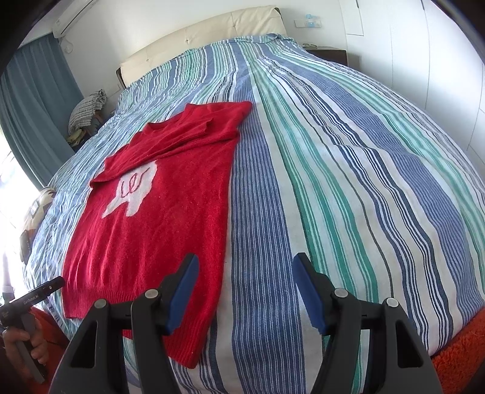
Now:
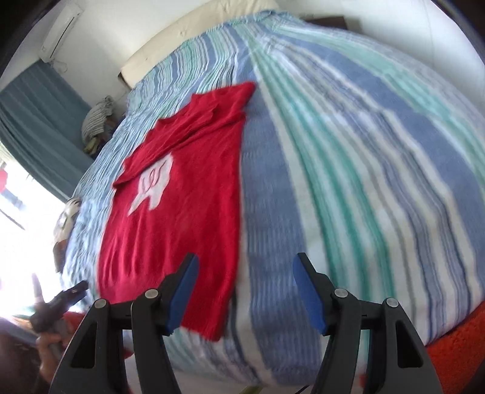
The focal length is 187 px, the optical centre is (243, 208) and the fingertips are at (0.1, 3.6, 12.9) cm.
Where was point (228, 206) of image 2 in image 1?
[214, 226]
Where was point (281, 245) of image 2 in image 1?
[269, 274]
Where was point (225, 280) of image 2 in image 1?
[206, 305]
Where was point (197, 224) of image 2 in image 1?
[178, 240]
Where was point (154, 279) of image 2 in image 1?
[124, 292]
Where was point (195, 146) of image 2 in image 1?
[184, 157]
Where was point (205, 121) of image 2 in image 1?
[197, 133]
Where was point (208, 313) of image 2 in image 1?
[184, 338]
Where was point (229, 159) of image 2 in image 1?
[219, 176]
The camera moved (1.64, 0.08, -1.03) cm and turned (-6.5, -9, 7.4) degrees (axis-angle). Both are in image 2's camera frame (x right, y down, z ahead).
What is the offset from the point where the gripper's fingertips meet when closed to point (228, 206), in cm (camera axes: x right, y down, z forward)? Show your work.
In image 1: (214, 226)
Lens distortion: small
With the camera's turn undone = (214, 226) rotated by (6.5, 9, -7.4) degrees = (245, 206)
Parallax in x = 245 - 228 = 17 px
Pixels from centre = 245 - 243 = 2 px
Depth = (focal length × move right - pixels from centre × move ahead) / parallax = (187 × 1.64 - 2 × (-1.03)) / 17 = (306.68 - (-2.06)) / 17 = 308.74 / 17 = 18.2 cm
Right of the camera = (x - centre x) × depth / focal length = (228 - 243) × 18.2 / 187 = -1.5 cm
Down from the camera = (y - centre y) × depth / focal length = (206 - 208) × 18.2 / 187 = -0.2 cm
Offset = (right, down, depth) - fingertips = (-1.5, -0.2, 18.2) - (0.1, 3.6, 12.9) = (-1.6, -3.8, 5.3) cm
Would the fingertips close on that exact spot? no
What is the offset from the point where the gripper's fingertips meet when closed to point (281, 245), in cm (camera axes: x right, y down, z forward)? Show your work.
In image 1: (269, 274)
Lens distortion: small
With the camera's turn undone = (269, 274) rotated by (6.5, 9, -7.4) degrees = (306, 247)
Parallax in x = 306 - 281 = 25 px
Pixels from centre = 306 - 243 = 63 px
Depth = (focal length × move right - pixels from centre × move ahead) / parallax = (187 × 1.64 - 63 × (-1.03)) / 25 = (306.68 - (-64.89)) / 25 = 371.57 / 25 = 14.9 cm
Right of the camera = (x - centre x) × depth / focal length = (281 - 243) × 14.9 / 187 = 3.0 cm
Down from the camera = (y - centre y) × depth / focal length = (245 - 208) × 14.9 / 187 = 2.9 cm
Offset = (right, down, depth) - fingertips = (3.0, 2.9, 14.9) - (0.1, 3.6, 12.9) = (2.9, -0.7, 2.0) cm
Would the fingertips close on that exact spot? no
